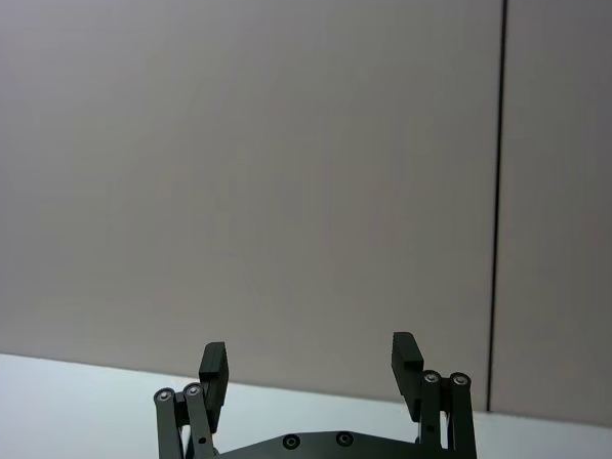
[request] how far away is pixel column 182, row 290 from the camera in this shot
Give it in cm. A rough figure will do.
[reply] 62 centimetres or so.
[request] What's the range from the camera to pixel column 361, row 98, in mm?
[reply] Roughly 471 millimetres from the viewpoint.
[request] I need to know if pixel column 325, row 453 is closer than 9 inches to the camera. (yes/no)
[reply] yes
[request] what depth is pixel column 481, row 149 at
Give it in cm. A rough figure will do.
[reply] I'd estimate 45 centimetres.
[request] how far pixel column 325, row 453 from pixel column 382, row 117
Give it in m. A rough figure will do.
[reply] That's roughly 0.42 metres.
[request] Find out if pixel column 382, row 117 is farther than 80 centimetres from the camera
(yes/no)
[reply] no
